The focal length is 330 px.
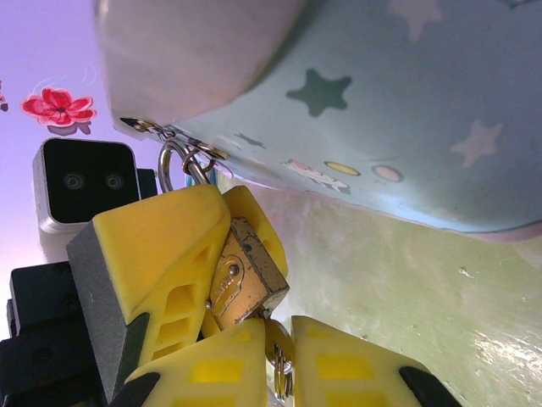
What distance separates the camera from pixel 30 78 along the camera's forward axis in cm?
59.9

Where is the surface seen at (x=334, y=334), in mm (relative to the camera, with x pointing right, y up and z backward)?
(14, -31, -78)

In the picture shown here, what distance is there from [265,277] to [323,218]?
0.417 ft

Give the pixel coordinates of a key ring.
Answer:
[279, 386]

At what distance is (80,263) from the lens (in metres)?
0.108

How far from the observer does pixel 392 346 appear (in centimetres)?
15.7

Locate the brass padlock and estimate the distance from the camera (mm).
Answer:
[246,275], 88 mm

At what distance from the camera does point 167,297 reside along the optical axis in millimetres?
92

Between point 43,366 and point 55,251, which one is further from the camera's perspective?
point 55,251

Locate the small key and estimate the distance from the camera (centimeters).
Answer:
[276,337], 8.6 centimeters

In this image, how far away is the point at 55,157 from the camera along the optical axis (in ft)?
0.489

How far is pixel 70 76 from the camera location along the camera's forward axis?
0.624 m

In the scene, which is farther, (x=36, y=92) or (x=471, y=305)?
(x=36, y=92)

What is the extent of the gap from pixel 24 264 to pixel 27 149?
0.214 metres

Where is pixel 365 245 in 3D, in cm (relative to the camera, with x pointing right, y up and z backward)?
(4.8, -2.2, -17.3)

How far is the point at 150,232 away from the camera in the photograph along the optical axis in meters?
0.089

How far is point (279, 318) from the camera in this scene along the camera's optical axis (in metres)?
0.272

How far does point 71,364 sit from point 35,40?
2.296 ft

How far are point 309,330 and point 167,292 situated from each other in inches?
1.51
